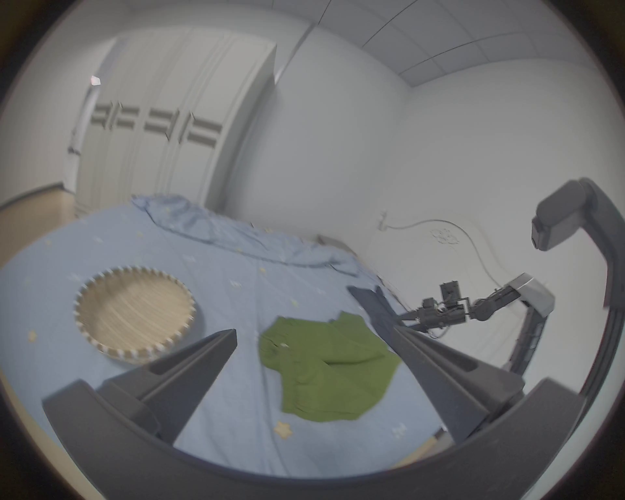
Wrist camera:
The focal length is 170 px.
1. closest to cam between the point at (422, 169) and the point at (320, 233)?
point at (422, 169)
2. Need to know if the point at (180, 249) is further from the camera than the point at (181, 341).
Yes.
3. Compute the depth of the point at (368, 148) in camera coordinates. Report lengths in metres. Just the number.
1.77
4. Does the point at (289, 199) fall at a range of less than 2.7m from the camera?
Yes.
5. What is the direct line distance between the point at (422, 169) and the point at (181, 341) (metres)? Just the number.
1.81
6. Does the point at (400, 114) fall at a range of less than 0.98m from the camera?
No.
